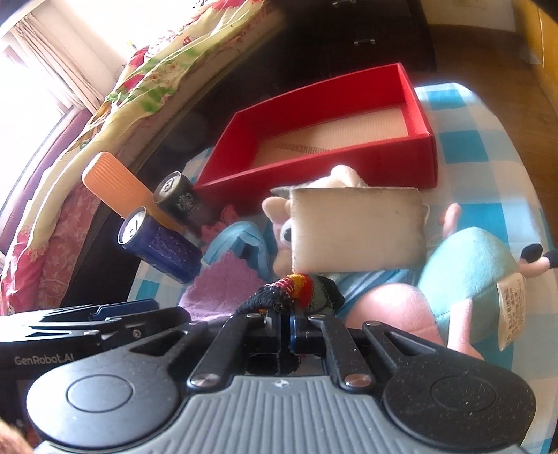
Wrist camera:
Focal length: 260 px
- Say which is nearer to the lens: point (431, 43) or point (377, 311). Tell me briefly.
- Point (377, 311), it seems.
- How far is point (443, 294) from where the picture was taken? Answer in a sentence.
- The camera is 12.7 centimetres from point (443, 294).
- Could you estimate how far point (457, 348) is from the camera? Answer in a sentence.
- The depth is 10.4 centimetres.
